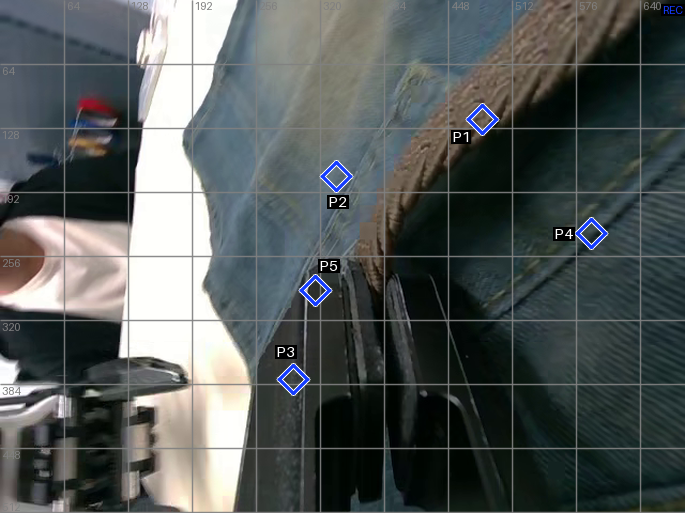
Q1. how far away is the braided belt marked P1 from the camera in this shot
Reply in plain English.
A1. In camera coordinates, the braided belt marked P1 has a depth of 6.9 cm.

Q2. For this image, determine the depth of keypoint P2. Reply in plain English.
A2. The distance between the camera and keypoint P2 comes out to 13.7 cm.

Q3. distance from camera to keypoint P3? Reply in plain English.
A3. Keypoint P3 sits 5.9 cm from the camera.

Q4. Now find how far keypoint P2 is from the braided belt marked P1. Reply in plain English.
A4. The distance from the braided belt marked P1 to keypoint P2 is 7.3 cm.

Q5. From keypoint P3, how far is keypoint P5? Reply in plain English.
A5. The estimated distance from keypoint P5 to keypoint P3 is 1.7 cm.

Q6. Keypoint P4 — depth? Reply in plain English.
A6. Keypoint P4 appears at a camera distance of 6.9 cm.

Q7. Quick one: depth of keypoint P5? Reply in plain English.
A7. Measured from the camera, keypoint P5 is 7.2 cm away.

